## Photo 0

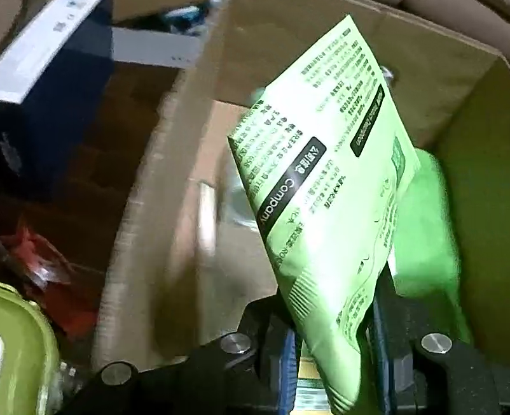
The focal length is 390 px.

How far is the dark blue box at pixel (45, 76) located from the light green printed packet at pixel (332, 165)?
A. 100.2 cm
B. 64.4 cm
B
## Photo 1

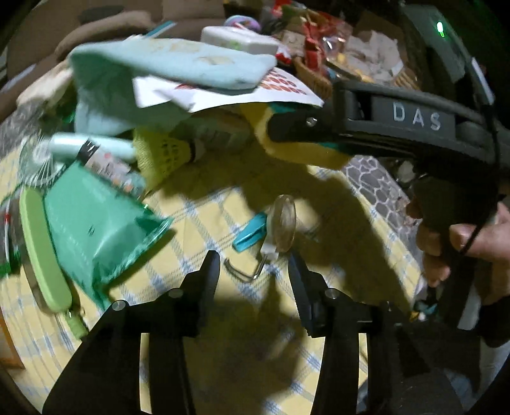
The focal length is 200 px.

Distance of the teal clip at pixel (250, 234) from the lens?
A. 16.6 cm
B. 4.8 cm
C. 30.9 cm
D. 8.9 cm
A
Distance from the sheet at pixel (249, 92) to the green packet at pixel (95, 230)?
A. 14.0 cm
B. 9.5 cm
A
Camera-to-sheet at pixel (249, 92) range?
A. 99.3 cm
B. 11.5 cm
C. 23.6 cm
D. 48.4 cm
B
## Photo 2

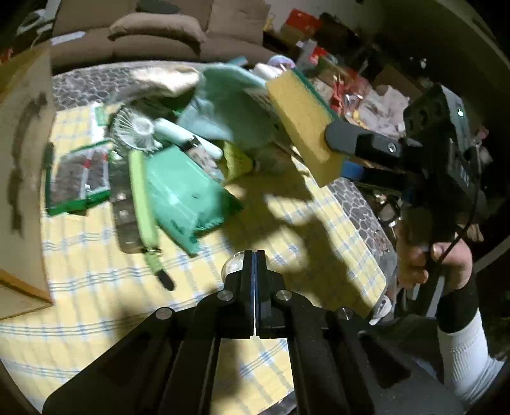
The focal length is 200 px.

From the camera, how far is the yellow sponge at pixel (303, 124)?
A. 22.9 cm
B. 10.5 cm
B
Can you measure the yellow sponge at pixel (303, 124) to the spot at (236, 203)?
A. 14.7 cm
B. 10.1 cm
A
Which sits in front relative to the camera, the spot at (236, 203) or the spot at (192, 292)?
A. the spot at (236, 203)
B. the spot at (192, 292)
B
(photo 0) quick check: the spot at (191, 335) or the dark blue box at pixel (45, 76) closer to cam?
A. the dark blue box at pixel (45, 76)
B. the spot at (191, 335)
B
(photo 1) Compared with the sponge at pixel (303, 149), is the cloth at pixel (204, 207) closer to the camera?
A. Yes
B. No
B
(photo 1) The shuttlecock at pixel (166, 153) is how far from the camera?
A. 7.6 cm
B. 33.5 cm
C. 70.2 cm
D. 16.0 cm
D
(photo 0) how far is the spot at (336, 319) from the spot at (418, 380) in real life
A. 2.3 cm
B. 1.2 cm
A
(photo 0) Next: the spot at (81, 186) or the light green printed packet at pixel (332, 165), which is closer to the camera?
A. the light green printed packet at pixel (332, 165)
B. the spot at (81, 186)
A
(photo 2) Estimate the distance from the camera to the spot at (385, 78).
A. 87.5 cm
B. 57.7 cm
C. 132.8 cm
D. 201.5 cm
C
